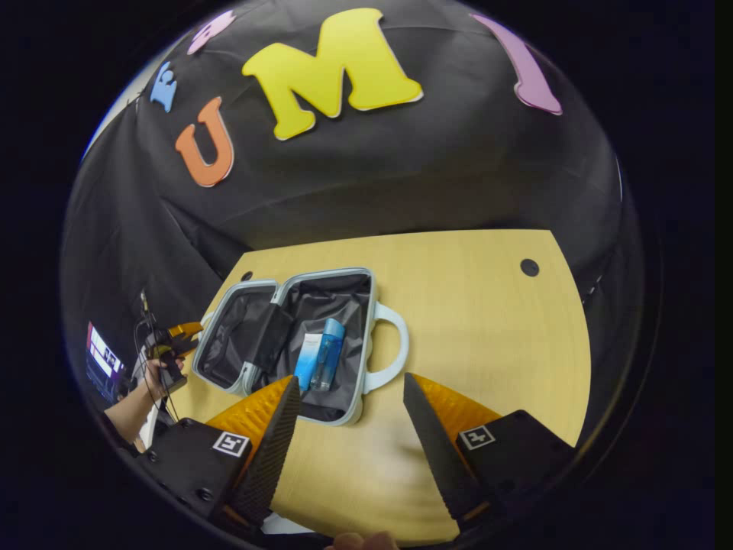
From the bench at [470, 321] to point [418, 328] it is 0.106 m.
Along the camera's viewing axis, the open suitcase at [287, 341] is 0.506 m out.
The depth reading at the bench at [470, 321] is 0.451 m.
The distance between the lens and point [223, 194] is 0.654 m.
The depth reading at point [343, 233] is 0.751 m.
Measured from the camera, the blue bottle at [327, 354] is 0.417 m away.
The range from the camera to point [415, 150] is 0.513 m.
